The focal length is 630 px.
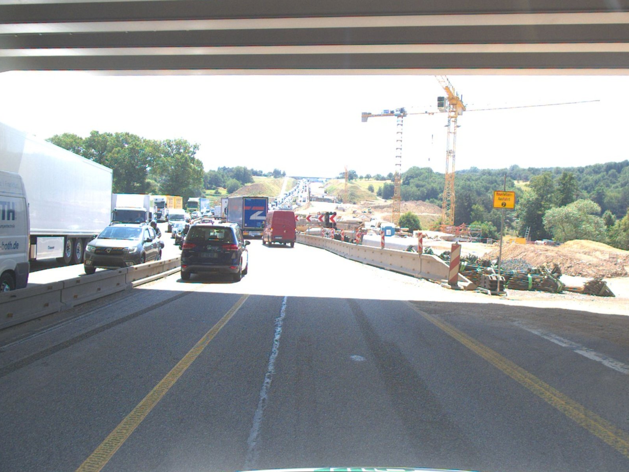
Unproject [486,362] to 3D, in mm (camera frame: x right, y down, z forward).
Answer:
(2068, 1454, 7599)

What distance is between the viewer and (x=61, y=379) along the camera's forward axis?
648 centimetres

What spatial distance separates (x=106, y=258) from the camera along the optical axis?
64.2ft

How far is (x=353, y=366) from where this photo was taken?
7.33 m

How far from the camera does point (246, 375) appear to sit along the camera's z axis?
22.5 feet

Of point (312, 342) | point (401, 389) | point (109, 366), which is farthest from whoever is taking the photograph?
point (312, 342)

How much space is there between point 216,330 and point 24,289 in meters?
4.51

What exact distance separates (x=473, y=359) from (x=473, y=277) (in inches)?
454

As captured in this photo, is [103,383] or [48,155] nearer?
[103,383]

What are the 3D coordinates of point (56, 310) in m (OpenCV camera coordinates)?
(-4.48, 1.24, 11.15)

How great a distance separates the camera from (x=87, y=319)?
10.7m

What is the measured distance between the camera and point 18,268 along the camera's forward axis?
11627 millimetres

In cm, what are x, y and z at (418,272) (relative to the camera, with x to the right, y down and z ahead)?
(358, 121, 2184)

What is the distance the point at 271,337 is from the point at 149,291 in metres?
7.06

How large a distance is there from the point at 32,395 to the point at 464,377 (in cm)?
433

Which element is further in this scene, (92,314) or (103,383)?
(92,314)

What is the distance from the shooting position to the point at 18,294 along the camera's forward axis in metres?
9.81

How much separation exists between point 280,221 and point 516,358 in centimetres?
3916

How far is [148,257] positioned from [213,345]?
12.9 m

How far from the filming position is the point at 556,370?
7.29 metres

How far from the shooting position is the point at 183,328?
993 centimetres

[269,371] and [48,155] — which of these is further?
[48,155]

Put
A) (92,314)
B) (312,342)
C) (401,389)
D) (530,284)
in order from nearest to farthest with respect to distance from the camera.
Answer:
1. (401,389)
2. (312,342)
3. (92,314)
4. (530,284)
